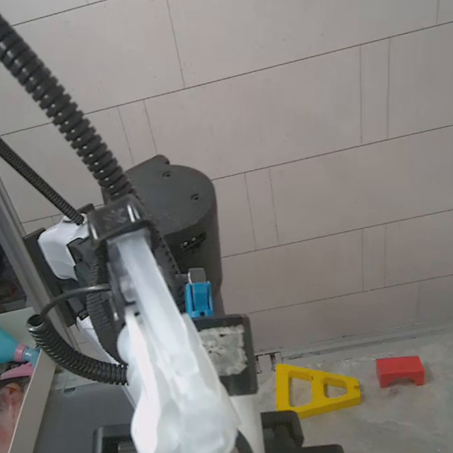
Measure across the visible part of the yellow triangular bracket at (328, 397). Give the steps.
Real size ≈ 12.3 cm
Endpoints: (276, 387), (359, 403)
Size in pixels = √((359 − 276)² + (403 − 387)²) = 85 px
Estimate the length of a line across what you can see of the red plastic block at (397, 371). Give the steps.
Real size ≈ 6.6 cm
Endpoints: (378, 373), (424, 369)
Size in pixels = √((424 − 378)² + (373 − 369)²) = 46 px
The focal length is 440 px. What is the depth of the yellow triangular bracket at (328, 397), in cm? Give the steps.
Distance = focal length × real size ÷ size in pixels = 440 × 12.3 ÷ 85 = 63.7 cm
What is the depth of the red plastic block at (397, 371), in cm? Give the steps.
Distance = focal length × real size ÷ size in pixels = 440 × 6.6 ÷ 46 = 63.1 cm
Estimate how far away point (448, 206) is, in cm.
68.0
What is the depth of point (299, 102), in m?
0.60
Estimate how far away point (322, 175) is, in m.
0.66
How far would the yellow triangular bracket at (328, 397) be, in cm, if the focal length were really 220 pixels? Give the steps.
Distance = focal length × real size ÷ size in pixels = 220 × 12.3 ÷ 85 = 31.8 cm
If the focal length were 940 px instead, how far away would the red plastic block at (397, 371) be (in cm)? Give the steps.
Distance = focal length × real size ÷ size in pixels = 940 × 6.6 ÷ 46 = 134.9 cm
